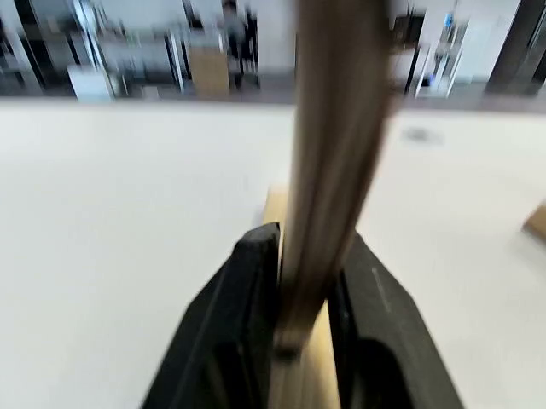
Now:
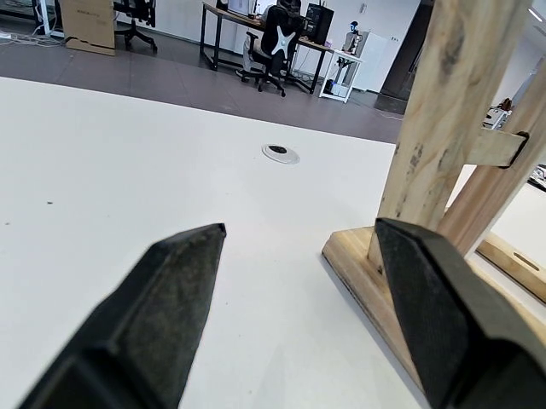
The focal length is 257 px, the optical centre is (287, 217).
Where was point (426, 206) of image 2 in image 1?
out of view
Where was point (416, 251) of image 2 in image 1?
on the gripper
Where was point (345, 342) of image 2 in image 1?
out of view
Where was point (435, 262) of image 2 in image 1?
on the gripper
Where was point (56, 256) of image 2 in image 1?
hidden
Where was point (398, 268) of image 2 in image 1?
on the gripper
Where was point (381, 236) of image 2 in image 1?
on the gripper
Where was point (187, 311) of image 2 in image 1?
on the gripper
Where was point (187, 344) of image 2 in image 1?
on the gripper
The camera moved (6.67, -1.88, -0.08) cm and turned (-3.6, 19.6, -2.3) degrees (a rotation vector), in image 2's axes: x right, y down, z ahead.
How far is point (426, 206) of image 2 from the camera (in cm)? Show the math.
In image 1: out of view, so can't triangulate
Depth by eye ~ 14.4 cm
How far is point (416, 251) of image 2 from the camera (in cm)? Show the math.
In image 1: it moves with the camera, so can't triangulate
Depth by eye ~ 6.8 cm
